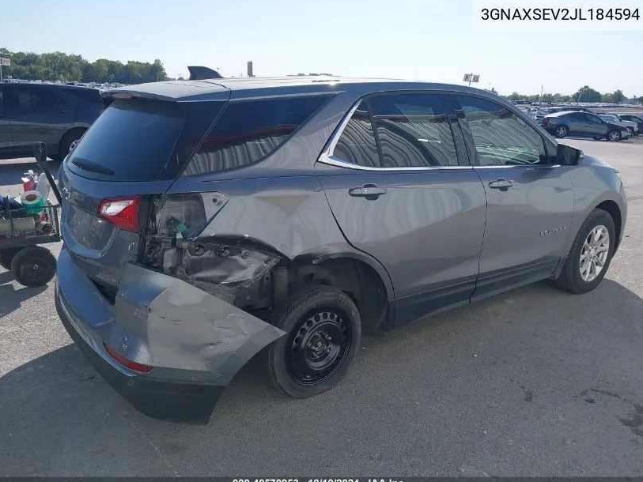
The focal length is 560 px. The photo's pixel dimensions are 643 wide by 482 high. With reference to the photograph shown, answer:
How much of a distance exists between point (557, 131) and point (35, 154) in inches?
1129

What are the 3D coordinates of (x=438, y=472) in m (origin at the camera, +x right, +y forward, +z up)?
(0.59, 2.80, -1.17)

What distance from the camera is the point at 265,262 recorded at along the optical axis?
303 centimetres

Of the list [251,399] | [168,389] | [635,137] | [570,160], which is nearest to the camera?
[168,389]

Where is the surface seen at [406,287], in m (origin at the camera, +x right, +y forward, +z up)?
(0.56, 3.69, -0.31)

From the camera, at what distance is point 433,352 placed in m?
4.05

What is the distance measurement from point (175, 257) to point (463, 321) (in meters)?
2.67

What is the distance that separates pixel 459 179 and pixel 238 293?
1753 millimetres

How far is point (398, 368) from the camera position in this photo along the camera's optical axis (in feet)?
12.5

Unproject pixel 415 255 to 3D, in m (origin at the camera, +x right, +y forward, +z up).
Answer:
(0.61, 3.64, -0.10)

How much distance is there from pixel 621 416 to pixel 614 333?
1287mm

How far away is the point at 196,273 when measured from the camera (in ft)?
9.36

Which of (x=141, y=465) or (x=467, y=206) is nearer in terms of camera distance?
(x=141, y=465)

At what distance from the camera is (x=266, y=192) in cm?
295

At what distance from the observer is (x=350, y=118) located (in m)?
3.38

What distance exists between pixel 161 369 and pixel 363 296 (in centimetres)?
146

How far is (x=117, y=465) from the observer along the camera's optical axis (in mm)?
2814

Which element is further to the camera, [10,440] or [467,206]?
[467,206]

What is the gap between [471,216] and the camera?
3.87 metres

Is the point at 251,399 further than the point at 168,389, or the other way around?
the point at 251,399

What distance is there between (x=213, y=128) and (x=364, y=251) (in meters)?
1.14

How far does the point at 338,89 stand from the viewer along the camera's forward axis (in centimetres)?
340

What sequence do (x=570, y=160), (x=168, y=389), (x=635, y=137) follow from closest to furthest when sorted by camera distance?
(x=168, y=389) → (x=570, y=160) → (x=635, y=137)
